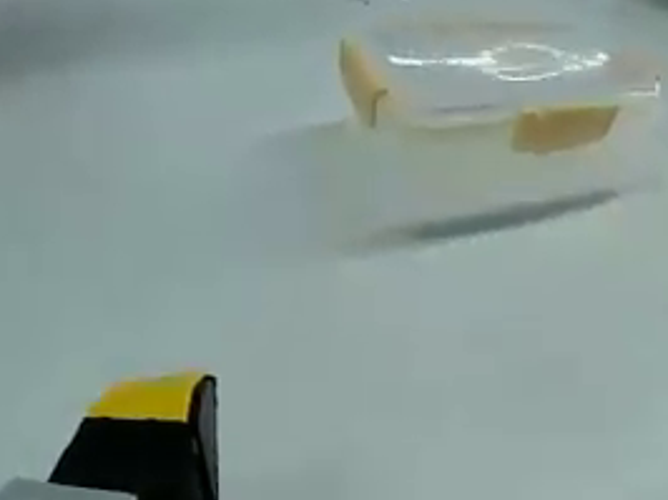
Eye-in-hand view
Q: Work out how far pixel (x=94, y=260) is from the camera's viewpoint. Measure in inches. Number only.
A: 10.1
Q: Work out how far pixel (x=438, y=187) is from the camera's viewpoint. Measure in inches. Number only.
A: 11.9
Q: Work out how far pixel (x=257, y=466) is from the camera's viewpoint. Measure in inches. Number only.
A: 7.4
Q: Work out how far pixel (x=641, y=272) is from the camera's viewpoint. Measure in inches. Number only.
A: 9.9
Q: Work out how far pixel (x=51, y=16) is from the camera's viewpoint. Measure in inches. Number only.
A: 18.9
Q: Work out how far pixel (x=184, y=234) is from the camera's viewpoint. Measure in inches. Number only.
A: 10.7
